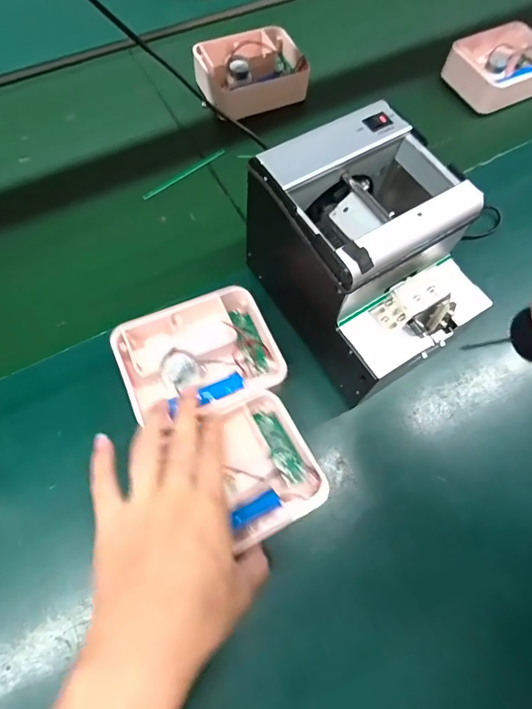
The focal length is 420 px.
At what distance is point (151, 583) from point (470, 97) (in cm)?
65.6

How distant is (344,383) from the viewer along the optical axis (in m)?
0.373

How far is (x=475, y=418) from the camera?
0.394 m

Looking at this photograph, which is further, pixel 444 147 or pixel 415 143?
pixel 444 147

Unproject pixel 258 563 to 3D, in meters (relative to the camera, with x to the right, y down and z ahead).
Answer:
(-0.005, 0.144, 0.292)

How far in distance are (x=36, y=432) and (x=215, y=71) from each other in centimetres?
46.7

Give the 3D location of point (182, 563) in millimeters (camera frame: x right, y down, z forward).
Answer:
(-47, 118, 239)

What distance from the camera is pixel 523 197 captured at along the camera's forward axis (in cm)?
48.1

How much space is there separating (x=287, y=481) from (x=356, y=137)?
0.897 feet

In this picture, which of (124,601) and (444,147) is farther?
(444,147)

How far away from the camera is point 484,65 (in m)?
0.554

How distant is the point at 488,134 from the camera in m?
0.586

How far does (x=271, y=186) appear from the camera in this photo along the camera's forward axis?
302 millimetres

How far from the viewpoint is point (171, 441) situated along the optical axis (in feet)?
0.959

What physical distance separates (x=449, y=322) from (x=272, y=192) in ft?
0.570

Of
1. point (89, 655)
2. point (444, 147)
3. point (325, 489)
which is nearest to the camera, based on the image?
point (89, 655)

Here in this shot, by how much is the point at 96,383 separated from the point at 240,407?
142 millimetres

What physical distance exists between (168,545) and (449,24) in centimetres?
146.0

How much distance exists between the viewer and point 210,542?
253 millimetres

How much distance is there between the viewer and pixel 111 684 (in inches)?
7.96

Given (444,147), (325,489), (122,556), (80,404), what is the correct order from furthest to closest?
(444,147), (80,404), (325,489), (122,556)

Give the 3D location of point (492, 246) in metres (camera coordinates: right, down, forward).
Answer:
(0.257, -0.123, 0.479)

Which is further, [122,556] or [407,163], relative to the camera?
[407,163]
